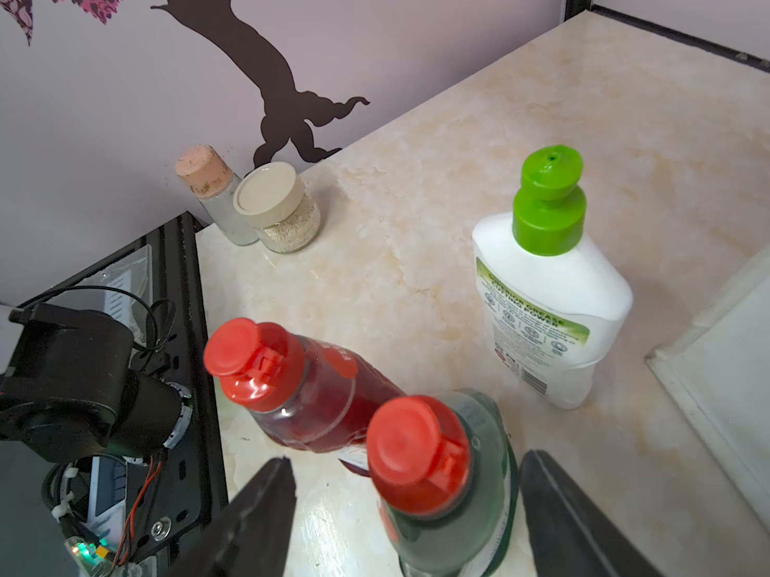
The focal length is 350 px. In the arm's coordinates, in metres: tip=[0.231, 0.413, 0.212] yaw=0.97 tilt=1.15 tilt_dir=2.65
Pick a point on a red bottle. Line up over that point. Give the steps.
Red bottle: pixel (299, 388)
Where the gripper would land: (410, 476)
Error right in the image ≈ -0.048 m
Error up in the image ≈ 0.033 m
Image right, in the arm's axes = (cos(yaw), sin(yaw)) = (cos(0.97), sin(0.97)) = (0.565, 0.825)
Image up, in the arm's axes = (-sin(yaw), cos(yaw)) = (-0.825, 0.565)
Move = error right · image right + error up · image up = -0.048 · (0.565, 0.825) + 0.033 · (-0.825, 0.565) = (-0.054, -0.021) m
Goal = tip + move = (0.231, 0.413) + (-0.054, -0.021) = (0.177, 0.392) m
Distance to move = √((-0.054)² + (-0.021)²) = 0.058 m
Lined up before the move (within 0.02 m)? 0.058 ≥ 0.02, so no
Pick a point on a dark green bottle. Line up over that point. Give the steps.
Dark green bottle: pixel (453, 515)
Where the gripper would land: (410, 476)
Error right in the image ≈ 0.008 m
Error up in the image ≈ -0.006 m
Image right, in the arm's axes = (cos(yaw), sin(yaw)) = (cos(0.97), sin(0.97)) = (0.565, 0.825)
Image up, in the arm's axes = (-sin(yaw), cos(yaw)) = (-0.825, 0.565)
Move = error right · image right + error up · image up = 0.008 · (0.565, 0.825) + (-0.006) · (-0.825, 0.565) = (0.009, 0.003) m
Goal = tip + move = (0.231, 0.413) + (0.009, 0.003) = (0.240, 0.416) m
Distance to move = √(0.009² + 0.003²) = 0.009 m
Lined up before the move (within 0.02 m)? 0.009 < 0.02, so yes
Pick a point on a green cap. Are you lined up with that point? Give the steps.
Green cap: pixel (550, 224)
Where the gripper would land: (410, 476)
Error right in the image ≈ 0.057 m
Error up in the image ≈ 0.090 m
Image right, in the arm's axes = (cos(yaw), sin(yaw)) = (cos(0.97), sin(0.97)) = (0.565, 0.825)
Image up, in the arm's axes = (-sin(yaw), cos(yaw)) = (-0.825, 0.565)
Move = error right · image right + error up · image up = 0.057 · (0.565, 0.825) + 0.090 · (-0.825, 0.565) = (-0.042, 0.098) m
Goal = tip + move = (0.231, 0.413) + (-0.042, 0.098) = (0.189, 0.511) m
Distance to move = √((-0.042)² + 0.098²) = 0.107 m
Lined up (within 0.02 m)? 0.107 ≥ 0.02, so no
